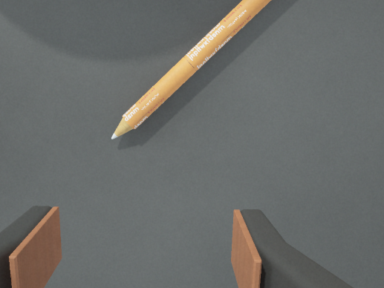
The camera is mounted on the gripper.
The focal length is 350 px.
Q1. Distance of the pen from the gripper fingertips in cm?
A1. 11.3

